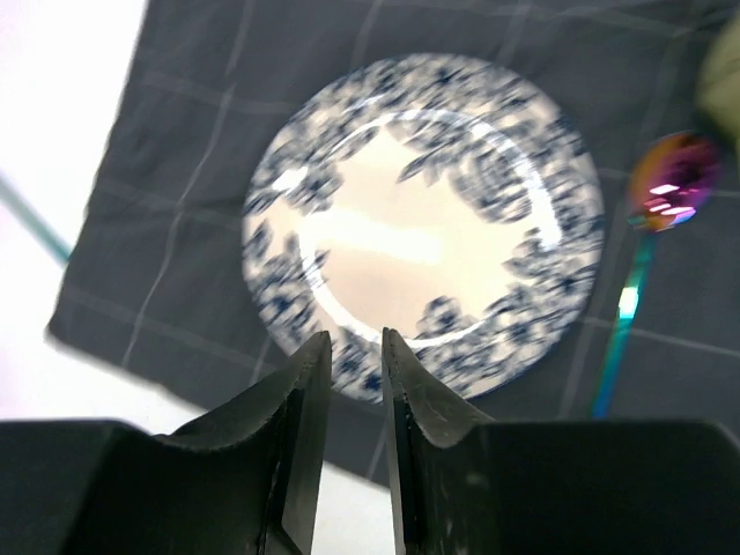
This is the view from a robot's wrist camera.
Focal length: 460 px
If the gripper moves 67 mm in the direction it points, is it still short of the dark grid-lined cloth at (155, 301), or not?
Yes

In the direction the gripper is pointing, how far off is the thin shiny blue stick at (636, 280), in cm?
8.8 cm

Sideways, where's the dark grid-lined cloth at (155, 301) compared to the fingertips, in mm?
Left by 153 mm

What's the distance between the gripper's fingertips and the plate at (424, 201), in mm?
162 mm

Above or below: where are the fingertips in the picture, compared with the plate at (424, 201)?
Below

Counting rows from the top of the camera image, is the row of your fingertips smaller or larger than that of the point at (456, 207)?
Larger

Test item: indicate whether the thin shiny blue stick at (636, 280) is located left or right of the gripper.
Right

